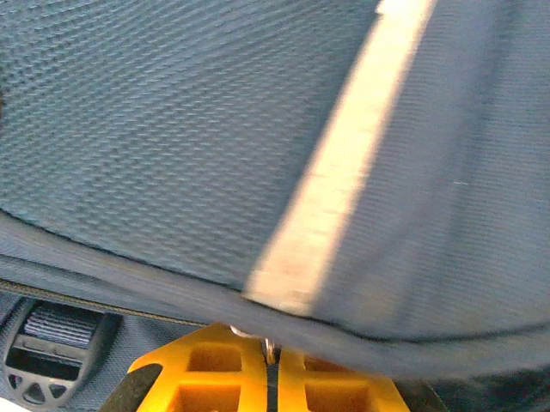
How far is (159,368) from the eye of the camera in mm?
62

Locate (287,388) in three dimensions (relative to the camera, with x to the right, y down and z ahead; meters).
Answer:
(0.002, 0.031, 0.057)

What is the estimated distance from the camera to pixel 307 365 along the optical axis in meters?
0.067

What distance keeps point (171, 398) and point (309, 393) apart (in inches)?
0.91

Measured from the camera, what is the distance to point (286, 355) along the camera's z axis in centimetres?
6.7

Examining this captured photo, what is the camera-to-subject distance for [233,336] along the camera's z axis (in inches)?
2.93

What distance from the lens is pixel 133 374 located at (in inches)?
2.38

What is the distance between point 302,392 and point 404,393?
17mm

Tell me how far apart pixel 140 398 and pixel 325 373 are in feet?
0.103

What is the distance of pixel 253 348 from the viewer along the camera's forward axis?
0.228 feet

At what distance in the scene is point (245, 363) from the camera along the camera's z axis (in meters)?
0.065

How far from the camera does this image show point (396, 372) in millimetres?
60

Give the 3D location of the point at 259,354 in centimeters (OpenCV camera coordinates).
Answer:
(-0.3, 3.0, 6.8)

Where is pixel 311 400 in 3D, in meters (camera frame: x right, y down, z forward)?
(0.007, 0.034, 0.059)

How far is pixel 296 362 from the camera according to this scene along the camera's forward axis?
0.212 feet
